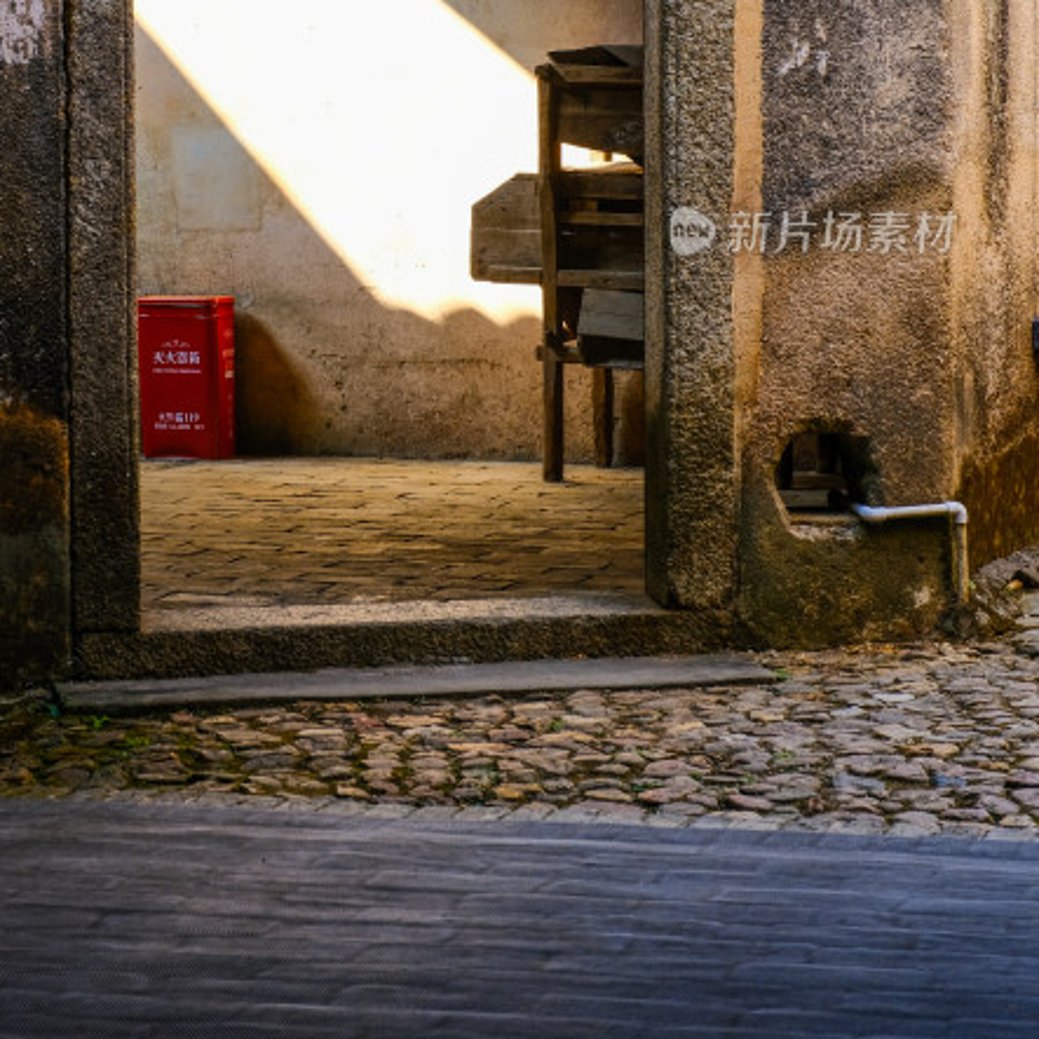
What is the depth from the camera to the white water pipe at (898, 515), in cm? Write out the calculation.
Opposite edges: (854, 504), (969, 600)
Physical size parallel to the image plane ~ 42.0 cm
Size in the image = sqrt((969 - 854)**2 + (600 - 504)**2) = 150 px
Focal length ~ 2370 px
Depth = focal length * physical size / size in the image = 2370 * 42.0 / 150 = 663.6 cm
